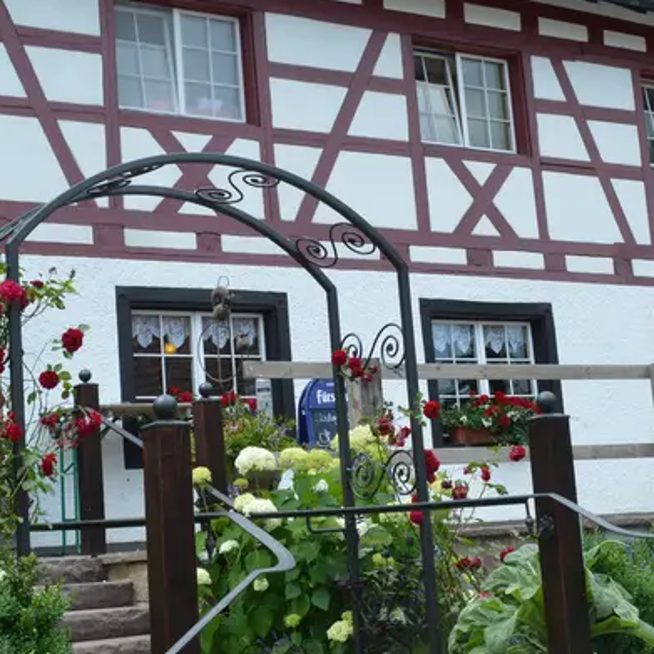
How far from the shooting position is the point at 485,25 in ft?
45.2

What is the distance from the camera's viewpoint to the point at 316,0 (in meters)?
12.7

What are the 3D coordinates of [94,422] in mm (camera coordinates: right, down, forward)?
(-986, 404, 6606)

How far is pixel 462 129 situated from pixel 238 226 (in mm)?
2716

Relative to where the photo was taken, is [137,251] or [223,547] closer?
[223,547]

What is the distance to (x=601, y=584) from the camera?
20.7 ft

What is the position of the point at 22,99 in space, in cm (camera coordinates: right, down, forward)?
(-214, -160, 1085)

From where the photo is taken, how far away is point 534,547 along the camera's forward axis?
6.80m

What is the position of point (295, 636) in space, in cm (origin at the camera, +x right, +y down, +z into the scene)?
(-15, 141, 717)

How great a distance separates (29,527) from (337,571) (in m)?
1.60

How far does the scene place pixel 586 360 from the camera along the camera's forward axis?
45.0 feet

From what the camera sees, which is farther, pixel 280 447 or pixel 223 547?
pixel 280 447

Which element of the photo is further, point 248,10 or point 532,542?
point 248,10

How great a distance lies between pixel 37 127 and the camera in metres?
10.9

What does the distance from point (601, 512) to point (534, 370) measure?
2948mm

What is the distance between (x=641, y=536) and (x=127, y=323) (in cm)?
582

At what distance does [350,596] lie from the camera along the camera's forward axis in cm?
692

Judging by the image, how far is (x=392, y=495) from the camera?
24.2ft

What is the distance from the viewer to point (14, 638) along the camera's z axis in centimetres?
483

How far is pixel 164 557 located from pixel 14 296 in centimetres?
164

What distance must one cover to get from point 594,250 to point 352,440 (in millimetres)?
7093

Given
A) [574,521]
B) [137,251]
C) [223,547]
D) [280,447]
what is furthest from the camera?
[137,251]

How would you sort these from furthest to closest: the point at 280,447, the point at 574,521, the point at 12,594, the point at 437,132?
the point at 437,132
the point at 280,447
the point at 574,521
the point at 12,594
